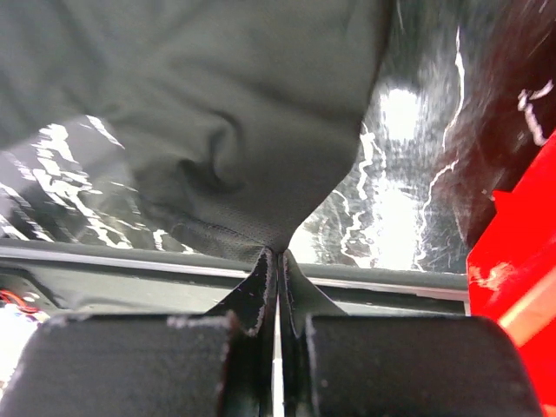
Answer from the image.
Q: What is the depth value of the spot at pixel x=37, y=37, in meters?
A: 0.181 m
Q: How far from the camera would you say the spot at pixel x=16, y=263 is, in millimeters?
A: 383 mm
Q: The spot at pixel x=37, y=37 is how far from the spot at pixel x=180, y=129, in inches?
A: 3.4 in
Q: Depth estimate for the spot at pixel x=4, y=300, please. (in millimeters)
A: 437 mm
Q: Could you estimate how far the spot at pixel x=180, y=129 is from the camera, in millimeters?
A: 198 mm
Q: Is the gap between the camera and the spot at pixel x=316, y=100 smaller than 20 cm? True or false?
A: true
